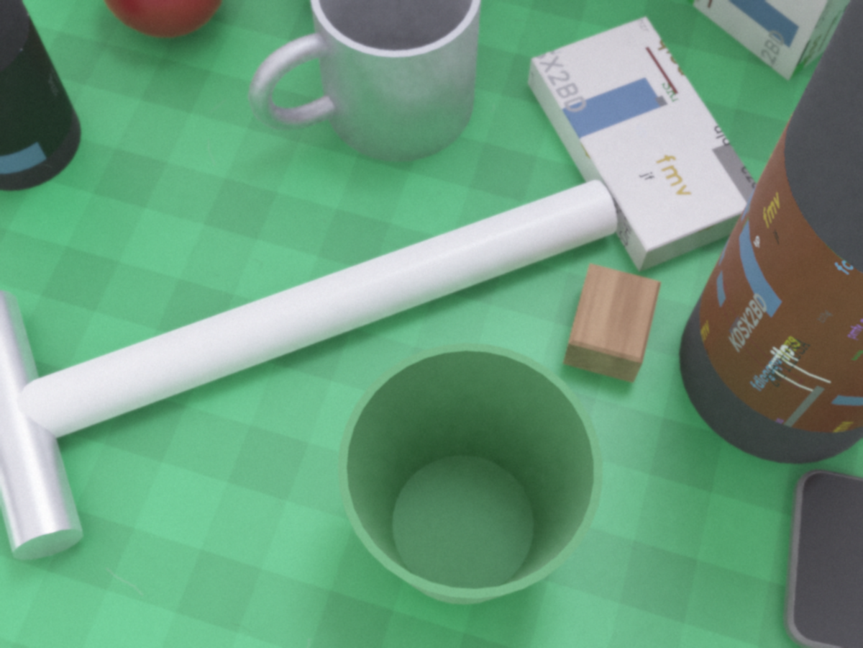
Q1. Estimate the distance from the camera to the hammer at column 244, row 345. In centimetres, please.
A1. 45.8

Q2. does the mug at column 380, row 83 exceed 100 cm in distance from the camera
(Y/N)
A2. N

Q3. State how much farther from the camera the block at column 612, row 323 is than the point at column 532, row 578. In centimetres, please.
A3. 10.1

